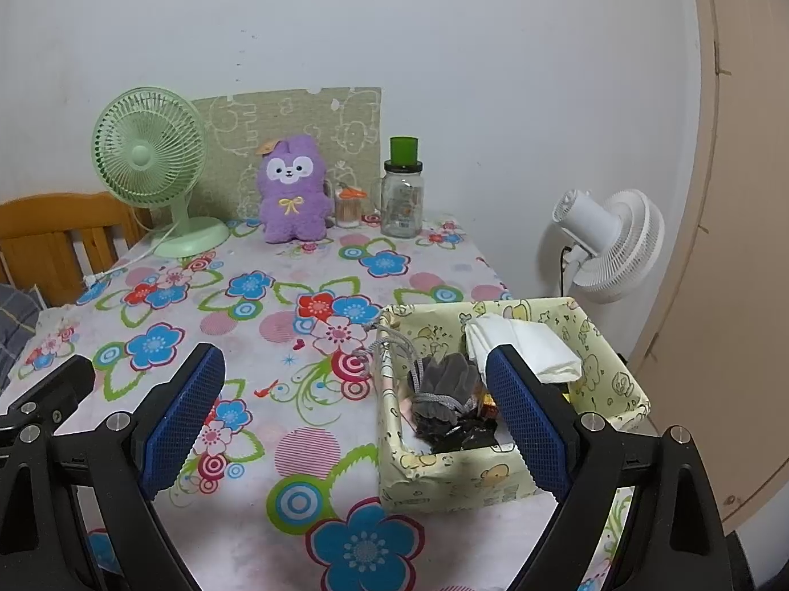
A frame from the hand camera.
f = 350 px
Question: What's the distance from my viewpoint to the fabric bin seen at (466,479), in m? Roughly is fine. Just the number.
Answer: 0.16

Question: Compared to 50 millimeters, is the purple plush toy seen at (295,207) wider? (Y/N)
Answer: Y

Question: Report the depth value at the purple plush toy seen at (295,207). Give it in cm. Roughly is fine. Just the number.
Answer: 64

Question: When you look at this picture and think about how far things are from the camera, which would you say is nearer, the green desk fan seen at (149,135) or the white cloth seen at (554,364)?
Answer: white cloth

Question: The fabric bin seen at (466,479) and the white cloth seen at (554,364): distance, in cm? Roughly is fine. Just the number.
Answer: 12

